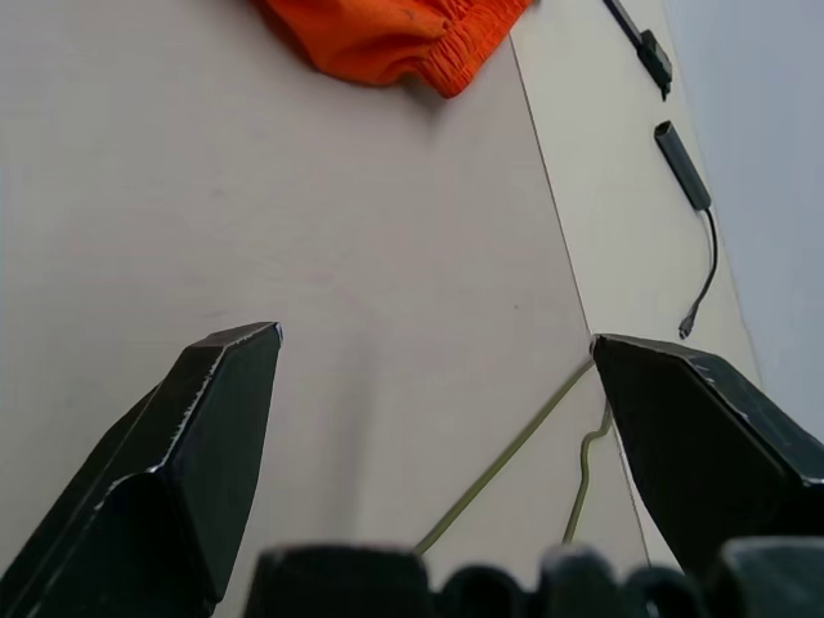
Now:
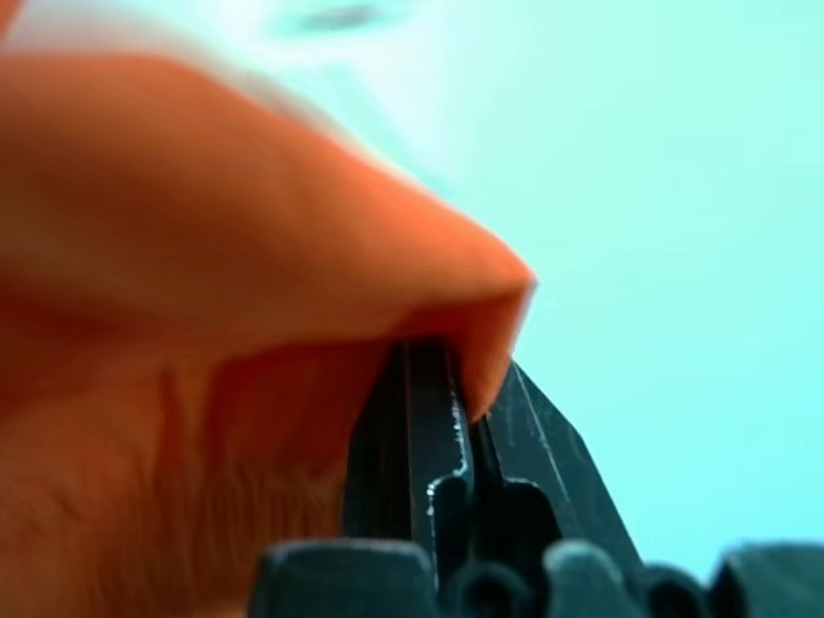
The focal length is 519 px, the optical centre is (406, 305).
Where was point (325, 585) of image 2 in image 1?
on the gripper
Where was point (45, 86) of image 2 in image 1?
out of view
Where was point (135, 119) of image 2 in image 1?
out of view
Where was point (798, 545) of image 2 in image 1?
on the gripper
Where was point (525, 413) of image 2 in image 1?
on the gripper
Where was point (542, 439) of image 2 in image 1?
on the gripper
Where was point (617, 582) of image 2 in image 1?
on the gripper
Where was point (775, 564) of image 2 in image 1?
on the gripper
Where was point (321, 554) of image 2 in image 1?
on the gripper
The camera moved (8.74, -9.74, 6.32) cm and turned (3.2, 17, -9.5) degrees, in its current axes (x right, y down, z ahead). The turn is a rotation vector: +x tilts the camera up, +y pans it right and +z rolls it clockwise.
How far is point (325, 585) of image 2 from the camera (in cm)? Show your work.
In image 1: it moves with the camera, so can't triangulate
Depth ≈ 4.8 cm
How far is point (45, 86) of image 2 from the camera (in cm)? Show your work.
In image 1: out of view, so can't triangulate
Depth ≈ 9.0 cm
